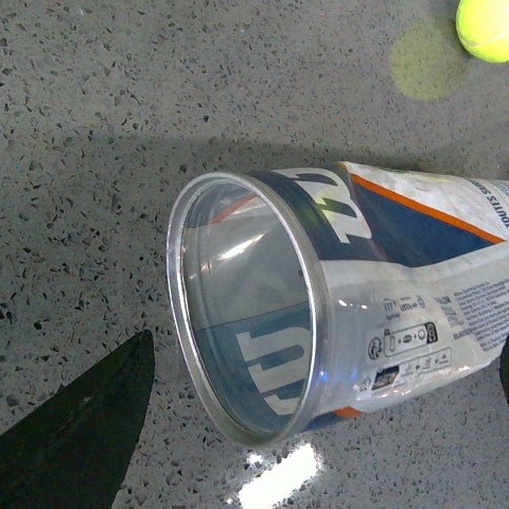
Where should a text box go to avoid covering the tennis ball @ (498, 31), left or right?
[1] left [2] right
Answer:
1
Suppose the image is mirrored so that its top and bottom trade places. Is the tennis ball then on the left or right side?
[1] right [2] left
Answer:
1
